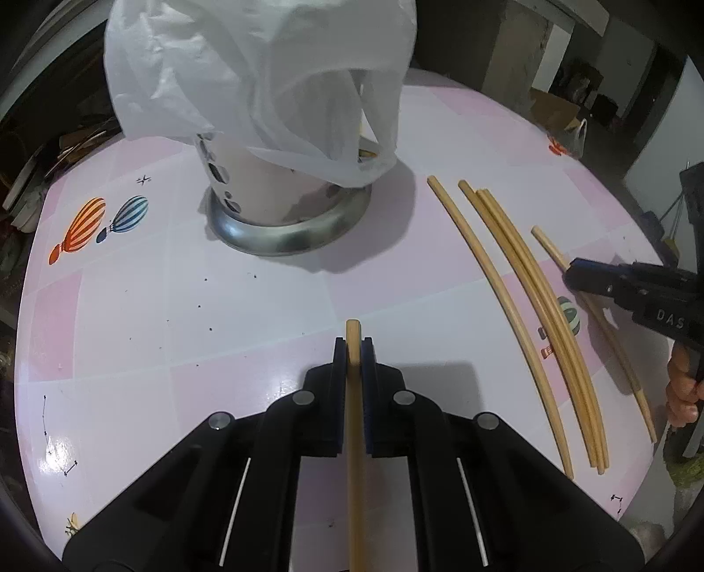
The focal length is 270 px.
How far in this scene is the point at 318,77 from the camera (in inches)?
2.58

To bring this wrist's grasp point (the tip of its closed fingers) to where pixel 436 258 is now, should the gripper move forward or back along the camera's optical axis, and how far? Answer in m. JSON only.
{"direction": "forward", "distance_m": 0.030}

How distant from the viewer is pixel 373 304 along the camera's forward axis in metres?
0.144

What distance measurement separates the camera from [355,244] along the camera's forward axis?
0.161 m

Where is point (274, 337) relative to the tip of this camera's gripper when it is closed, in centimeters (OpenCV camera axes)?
(-4.0, -0.5, 0.2)

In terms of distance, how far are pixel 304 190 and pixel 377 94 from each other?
0.201 ft

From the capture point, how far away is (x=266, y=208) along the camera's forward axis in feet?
0.445

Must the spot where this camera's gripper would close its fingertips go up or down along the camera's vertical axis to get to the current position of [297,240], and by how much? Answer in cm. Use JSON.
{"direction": "up", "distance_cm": 5.8}

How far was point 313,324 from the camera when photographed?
0.137 meters

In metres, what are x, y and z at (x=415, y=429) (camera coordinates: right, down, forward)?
(0.017, 0.041, 0.064)

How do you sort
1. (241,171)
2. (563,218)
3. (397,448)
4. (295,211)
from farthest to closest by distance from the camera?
(563,218) > (295,211) > (241,171) > (397,448)

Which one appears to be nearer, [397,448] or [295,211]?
[397,448]

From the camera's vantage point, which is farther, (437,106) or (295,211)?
(437,106)

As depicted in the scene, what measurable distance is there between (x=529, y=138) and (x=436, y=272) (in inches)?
10.53

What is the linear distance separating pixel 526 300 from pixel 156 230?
0.264 m

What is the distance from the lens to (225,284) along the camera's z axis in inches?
5.67

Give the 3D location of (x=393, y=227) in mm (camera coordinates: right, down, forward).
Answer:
(25, -33, 169)

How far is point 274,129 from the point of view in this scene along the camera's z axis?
2.92 inches

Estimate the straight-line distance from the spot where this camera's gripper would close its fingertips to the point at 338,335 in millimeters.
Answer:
11

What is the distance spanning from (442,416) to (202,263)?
0.502 feet

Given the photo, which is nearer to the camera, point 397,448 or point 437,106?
point 397,448

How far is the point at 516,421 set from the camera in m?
0.115

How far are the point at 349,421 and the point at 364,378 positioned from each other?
0.040m

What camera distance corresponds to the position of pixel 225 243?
15.6 centimetres

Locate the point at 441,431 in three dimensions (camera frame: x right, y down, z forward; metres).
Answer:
(0.023, 0.041, 0.062)

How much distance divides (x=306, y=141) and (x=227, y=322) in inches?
3.97

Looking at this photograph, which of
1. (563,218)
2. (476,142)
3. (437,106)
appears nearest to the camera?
(563,218)
